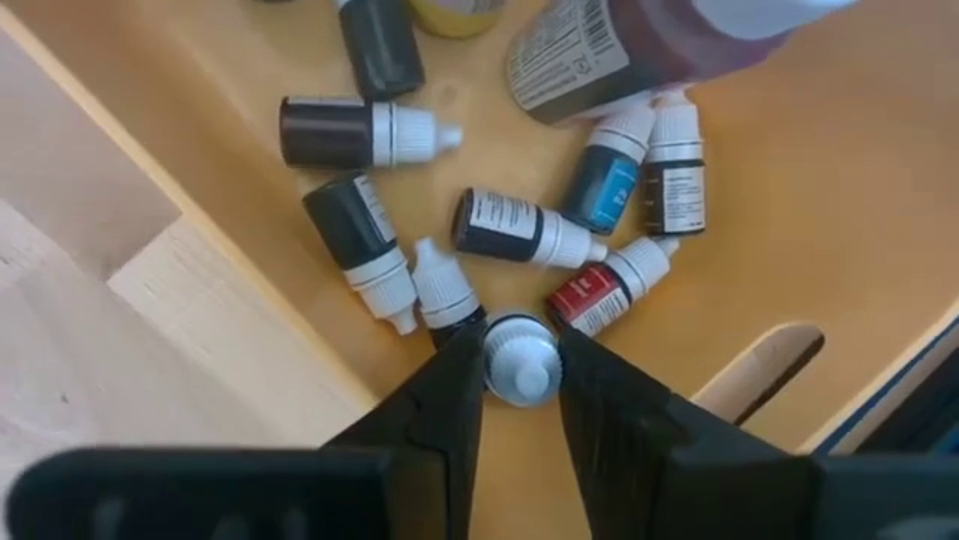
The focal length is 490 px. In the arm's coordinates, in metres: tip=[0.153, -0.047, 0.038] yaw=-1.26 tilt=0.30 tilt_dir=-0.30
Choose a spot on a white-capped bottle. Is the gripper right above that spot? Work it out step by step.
White-capped bottle: pixel (520, 360)
Where the gripper would land: (526, 352)
Gap right in the picture ~ -0.005 m
Gap up in the picture ~ 0.002 m
Picture right, in the arm's axes = (cos(yaw), sin(yaw)) = (cos(-1.26), sin(-1.26)) = (0.306, -0.952)
Picture up, in the arm's axes = (-sin(yaw), cos(yaw)) = (0.952, 0.306)
Move = gap right * picture right + gap up * picture up = -0.005 * (0.306, -0.952) + 0.002 * (0.952, 0.306) = (0.000, 0.005) m
Goal = tip + move = (0.153, -0.047) + (0.000, 0.005) = (0.153, -0.042) m
Length of the move = sqrt(0.000**2 + 0.005**2) = 0.005 m
Lined up (within 0.02 m)? 0.005 < 0.02, so yes
